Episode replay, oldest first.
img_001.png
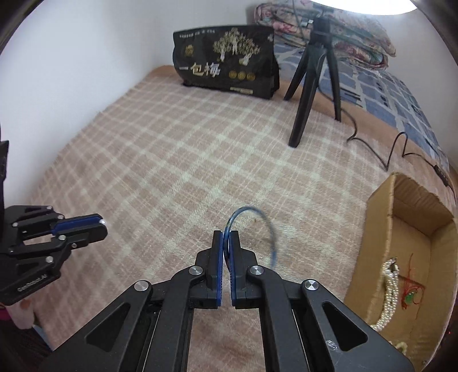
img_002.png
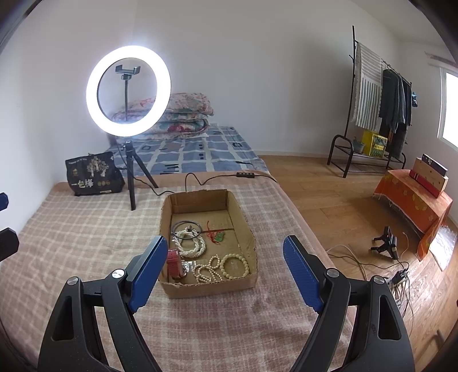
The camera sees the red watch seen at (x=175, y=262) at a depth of twenty-seven centimetres.
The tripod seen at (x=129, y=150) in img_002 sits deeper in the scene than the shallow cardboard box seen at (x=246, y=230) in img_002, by eleven centimetres.
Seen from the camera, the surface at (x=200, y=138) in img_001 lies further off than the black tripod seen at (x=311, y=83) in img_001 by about seven centimetres.
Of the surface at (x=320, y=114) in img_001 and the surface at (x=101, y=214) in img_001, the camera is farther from the surface at (x=320, y=114) in img_001.
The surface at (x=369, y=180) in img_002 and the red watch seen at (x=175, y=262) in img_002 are two hundred four centimetres apart.
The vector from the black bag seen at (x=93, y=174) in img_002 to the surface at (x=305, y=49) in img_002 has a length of two hundred seven centimetres.
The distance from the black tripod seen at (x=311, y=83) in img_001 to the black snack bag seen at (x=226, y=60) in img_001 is eighteen centimetres.
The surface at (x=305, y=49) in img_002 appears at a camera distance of one hundred twenty-five centimetres.
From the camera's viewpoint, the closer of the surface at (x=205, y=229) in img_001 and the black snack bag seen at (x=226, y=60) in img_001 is the surface at (x=205, y=229) in img_001.
